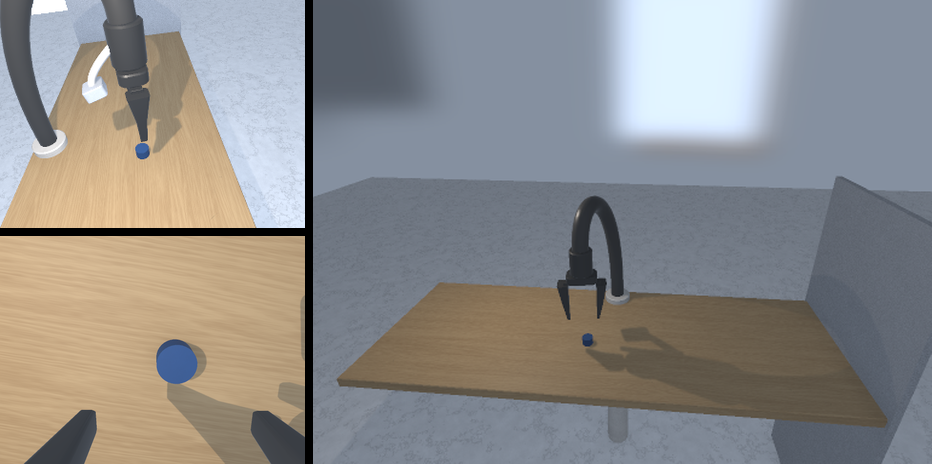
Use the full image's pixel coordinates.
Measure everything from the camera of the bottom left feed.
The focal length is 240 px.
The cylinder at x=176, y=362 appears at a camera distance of 19.3 centimeters.
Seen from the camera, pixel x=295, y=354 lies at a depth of 21.4 centimeters.
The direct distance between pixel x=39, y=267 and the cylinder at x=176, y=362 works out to 13.9 centimeters.
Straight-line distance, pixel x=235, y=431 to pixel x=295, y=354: 9.1 centimeters.
